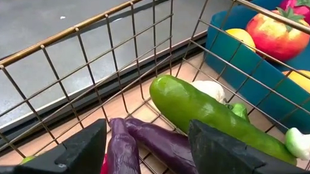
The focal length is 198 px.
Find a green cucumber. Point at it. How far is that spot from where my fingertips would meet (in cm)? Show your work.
Where the fingertips would meet: at (149, 127), depth ≈ 11.0 cm
Green cucumber: at (203, 112), depth ≈ 17.7 cm
Forward = object depth - fingertip depth = 17.7 - 11.0 = 6.7 cm
Right of the fingertips ≈ 5.4 cm
Down from the fingertips ≈ -0.2 cm
Total distance = √(forward² + right² + down²) = √(6.7² + 5.4² + (-0.2)²) = 8.6 cm
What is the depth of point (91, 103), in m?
0.246
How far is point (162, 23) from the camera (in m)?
1.753
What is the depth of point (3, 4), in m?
1.923
